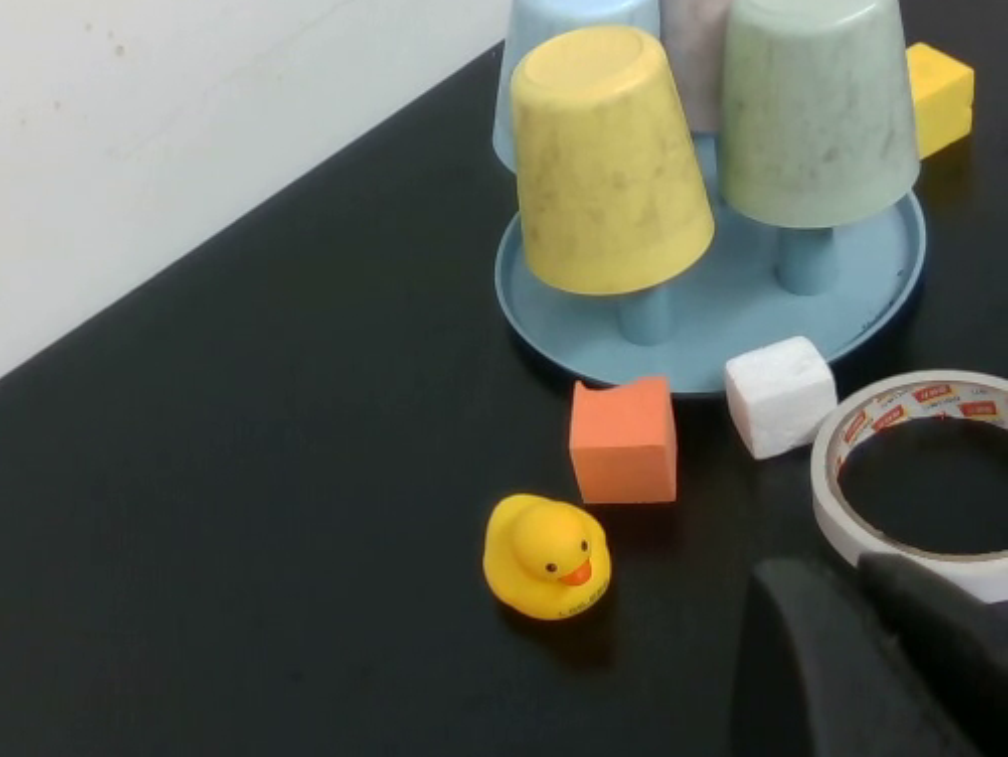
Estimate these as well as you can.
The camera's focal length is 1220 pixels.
The yellow cup — how wide is it in reality? Reply in plain English.
The estimated width of the yellow cup is 0.071 meters.
What length does the yellow cup have? Reply in plain English.
The estimated length of the yellow cup is 0.108 meters.
How wide is the yellow duck from the gripper's point of view? Reply in plain English.
The yellow duck measures 0.048 meters across.
I need the actual distance from the yellow cup at <616, 218> to the yellow duck at <546, 546>, not the on-screen one. Reply in plain English.
The distance of the yellow cup at <616, 218> from the yellow duck at <546, 546> is about 0.134 meters.
